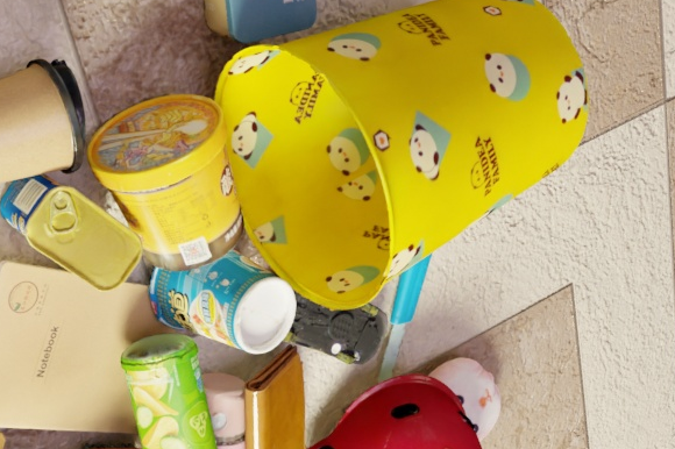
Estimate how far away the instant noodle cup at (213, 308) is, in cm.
96.2
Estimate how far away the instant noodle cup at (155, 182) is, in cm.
91.0
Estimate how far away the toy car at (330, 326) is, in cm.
107.6
